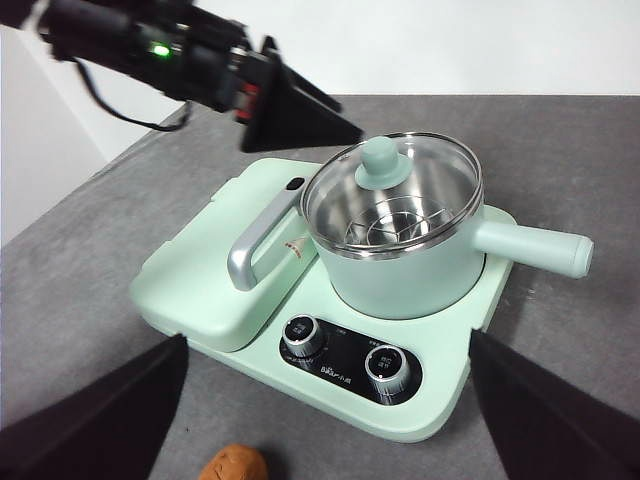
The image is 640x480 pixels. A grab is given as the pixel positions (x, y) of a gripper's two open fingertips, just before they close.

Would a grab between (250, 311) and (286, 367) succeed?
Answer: No

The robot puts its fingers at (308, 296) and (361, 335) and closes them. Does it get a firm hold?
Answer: No

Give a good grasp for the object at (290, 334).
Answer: [[284, 316], [329, 364]]

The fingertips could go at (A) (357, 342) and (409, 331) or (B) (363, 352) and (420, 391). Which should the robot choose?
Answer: B

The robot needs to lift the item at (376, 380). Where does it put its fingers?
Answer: [[357, 385], [422, 362]]

